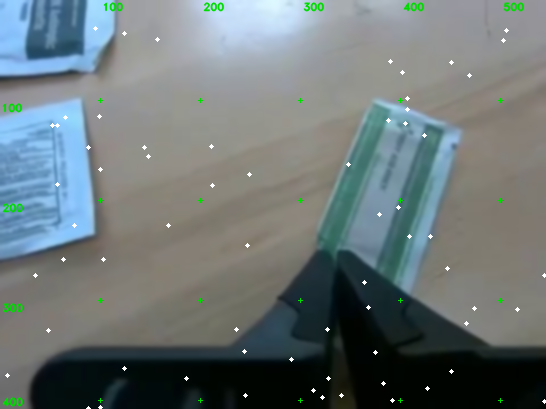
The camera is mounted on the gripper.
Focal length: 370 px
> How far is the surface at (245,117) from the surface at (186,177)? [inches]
1.2 inches.
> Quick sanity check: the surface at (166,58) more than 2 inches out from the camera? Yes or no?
Yes.
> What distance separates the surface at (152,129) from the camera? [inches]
5.0 inches.
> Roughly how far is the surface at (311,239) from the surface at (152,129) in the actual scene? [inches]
2.6 inches.
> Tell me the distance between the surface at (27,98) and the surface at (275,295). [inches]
4.4 inches.
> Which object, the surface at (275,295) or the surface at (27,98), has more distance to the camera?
The surface at (27,98).
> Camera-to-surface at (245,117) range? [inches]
4.9 inches.
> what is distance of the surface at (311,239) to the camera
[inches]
4.0 inches.
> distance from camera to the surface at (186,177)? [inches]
4.5 inches.
